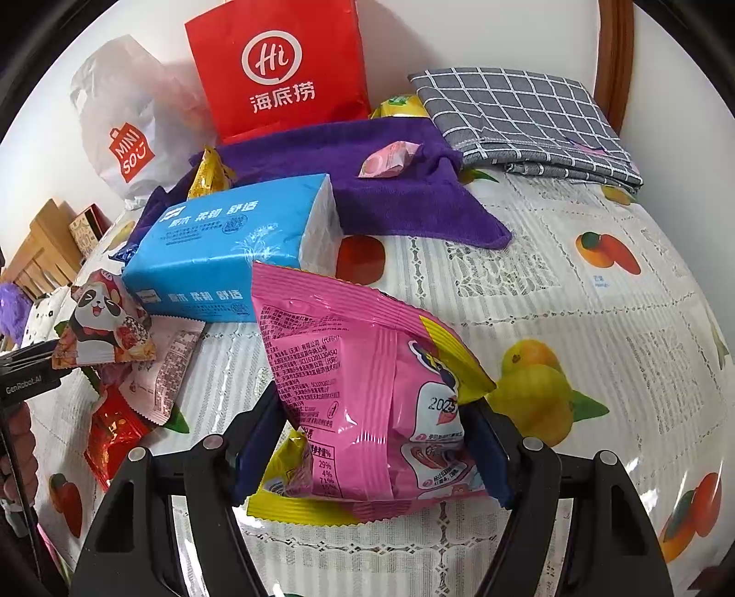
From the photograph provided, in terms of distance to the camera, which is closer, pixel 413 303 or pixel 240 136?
pixel 413 303

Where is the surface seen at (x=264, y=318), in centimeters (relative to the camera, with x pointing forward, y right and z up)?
(9.9, -4.0, -0.2)

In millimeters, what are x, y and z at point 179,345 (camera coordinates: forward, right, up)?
(161, -132, -22)

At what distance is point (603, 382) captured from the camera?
124 millimetres

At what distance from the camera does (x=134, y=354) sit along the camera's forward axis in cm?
13.2

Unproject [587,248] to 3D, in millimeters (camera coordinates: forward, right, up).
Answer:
(188, 185, 56)

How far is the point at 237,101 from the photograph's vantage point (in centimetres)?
28.1

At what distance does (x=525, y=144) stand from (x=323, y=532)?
38.8 cm

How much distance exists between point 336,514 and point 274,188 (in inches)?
7.21

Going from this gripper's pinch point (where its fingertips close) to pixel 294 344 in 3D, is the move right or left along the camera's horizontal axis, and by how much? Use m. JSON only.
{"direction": "left", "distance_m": 0.027}

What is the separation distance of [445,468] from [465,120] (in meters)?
0.35

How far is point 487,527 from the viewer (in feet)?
0.30

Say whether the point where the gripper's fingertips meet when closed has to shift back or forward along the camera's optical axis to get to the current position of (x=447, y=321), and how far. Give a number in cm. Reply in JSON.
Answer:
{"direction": "forward", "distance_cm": 3.4}

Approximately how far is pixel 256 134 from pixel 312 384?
404mm

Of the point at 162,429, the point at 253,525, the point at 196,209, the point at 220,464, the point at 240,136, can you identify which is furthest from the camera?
the point at 240,136

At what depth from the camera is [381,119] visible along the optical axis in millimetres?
310

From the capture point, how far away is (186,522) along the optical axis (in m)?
0.10

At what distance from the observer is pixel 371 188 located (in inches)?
7.51

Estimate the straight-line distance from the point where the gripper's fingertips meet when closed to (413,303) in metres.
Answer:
0.07

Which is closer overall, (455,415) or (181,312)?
(455,415)

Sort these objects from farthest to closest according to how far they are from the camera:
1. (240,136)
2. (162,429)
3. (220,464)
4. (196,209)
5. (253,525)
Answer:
1. (240,136)
2. (196,209)
3. (162,429)
4. (253,525)
5. (220,464)

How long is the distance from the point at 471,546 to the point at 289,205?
0.20m

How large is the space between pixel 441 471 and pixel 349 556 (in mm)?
66

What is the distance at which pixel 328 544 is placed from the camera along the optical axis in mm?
95

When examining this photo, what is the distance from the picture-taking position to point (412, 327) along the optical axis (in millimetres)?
92

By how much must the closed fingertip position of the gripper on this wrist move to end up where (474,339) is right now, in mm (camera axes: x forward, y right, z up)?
(25, 57, 21)

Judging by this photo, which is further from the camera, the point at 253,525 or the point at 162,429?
the point at 162,429
